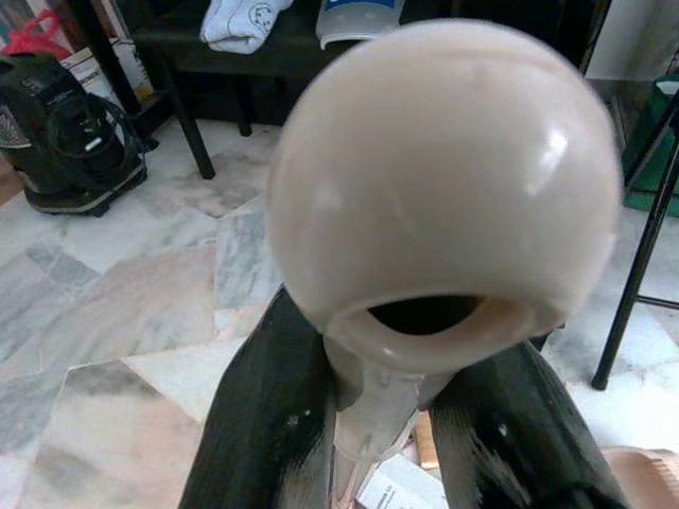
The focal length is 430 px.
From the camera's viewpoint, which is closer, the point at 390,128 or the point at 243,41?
the point at 390,128

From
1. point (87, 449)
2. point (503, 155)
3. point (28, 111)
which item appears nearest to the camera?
point (503, 155)

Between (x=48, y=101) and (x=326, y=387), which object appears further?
(x=48, y=101)

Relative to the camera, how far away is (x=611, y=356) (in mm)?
737

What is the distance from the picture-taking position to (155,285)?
1028mm

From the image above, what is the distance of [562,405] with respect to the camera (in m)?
0.065

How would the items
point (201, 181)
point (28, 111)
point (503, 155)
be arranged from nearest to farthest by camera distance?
point (503, 155) → point (28, 111) → point (201, 181)

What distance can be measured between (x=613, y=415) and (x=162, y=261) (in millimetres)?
1009

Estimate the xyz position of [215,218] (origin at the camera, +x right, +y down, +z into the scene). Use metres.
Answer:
(-0.346, -0.095, 1.172)

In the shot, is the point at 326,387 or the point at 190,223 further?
the point at 190,223

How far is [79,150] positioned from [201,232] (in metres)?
0.369

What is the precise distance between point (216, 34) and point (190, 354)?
0.652 meters

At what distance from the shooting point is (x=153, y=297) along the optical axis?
1.003 meters

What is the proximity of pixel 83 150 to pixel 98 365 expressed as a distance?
567 millimetres

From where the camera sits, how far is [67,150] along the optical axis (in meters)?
1.081

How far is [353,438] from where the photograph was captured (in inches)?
3.88

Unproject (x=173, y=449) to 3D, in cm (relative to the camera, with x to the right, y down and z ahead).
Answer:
(-30.6, 35.1, 77.4)

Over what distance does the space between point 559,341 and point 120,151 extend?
1192 millimetres

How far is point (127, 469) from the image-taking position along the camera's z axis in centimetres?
75.8

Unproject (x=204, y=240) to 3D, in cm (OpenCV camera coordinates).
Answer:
(-36.1, -3.6, 112.1)

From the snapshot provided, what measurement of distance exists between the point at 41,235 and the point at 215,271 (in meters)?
0.541

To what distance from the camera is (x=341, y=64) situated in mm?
61

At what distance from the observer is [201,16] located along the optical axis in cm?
97.0
